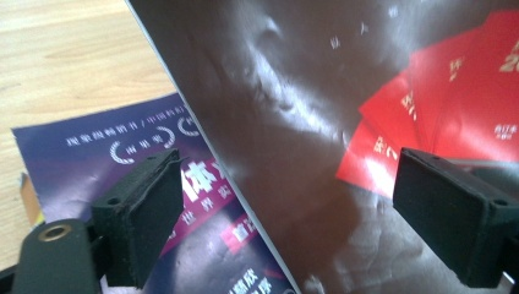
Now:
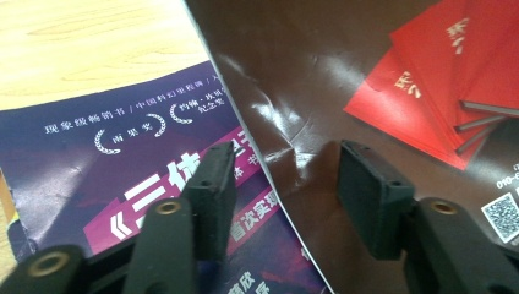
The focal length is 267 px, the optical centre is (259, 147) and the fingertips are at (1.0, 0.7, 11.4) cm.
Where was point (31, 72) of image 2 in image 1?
[49, 92]
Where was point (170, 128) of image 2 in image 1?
[179, 140]
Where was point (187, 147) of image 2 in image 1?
[194, 157]
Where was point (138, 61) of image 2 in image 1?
[146, 80]
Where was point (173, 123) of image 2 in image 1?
[181, 135]
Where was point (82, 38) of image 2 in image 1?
[95, 60]
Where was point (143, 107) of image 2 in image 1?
[154, 121]
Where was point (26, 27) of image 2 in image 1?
[44, 51]
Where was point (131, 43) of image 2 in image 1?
[140, 64]
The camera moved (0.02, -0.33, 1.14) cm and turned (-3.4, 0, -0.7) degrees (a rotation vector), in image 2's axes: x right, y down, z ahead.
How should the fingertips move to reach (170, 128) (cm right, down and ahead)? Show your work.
In image 1: (179, 140)
Lens distortion: small
Corrected for the turn = (179, 140) rotated by (3.4, 0, 0.7) degrees = (179, 123)
Parallax in x = 179 - 170 = 9 px, too small to triangulate
Depth ~ 12.3 cm
Right of the camera = (x - centre x) * depth / focal length = (170 - 259) * 12.3 / 267 = -4.1 cm
Down from the camera = (y - centre y) * depth / focal length = (128 - 147) * 12.3 / 267 = -0.9 cm
From the fingertips = (right, down, depth) - fingertips = (-4.1, -0.9, 12.3) - (1.0, 0.7, 11.4) = (-5.1, -1.6, 0.9) cm
Between the fingers? no
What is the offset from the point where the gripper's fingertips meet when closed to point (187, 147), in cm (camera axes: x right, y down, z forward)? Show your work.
In image 1: (194, 157)
Lens distortion: small
Corrected for the turn = (194, 157) rotated by (3.4, 0, 0.7) degrees = (194, 140)
Parallax in x = 194 - 187 = 7 px, too small to triangulate
Depth ~ 11.9 cm
Right of the camera = (x - centre x) * depth / focal length = (187 - 259) * 11.9 / 267 = -3.2 cm
Down from the camera = (y - centre y) * depth / focal length = (147 - 147) * 11.9 / 267 = 0.0 cm
From the fingertips = (right, down, depth) - fingertips = (-3.2, 0.0, 11.9) - (1.0, 0.7, 11.4) = (-4.2, -0.7, 0.5) cm
Between the fingers? maybe
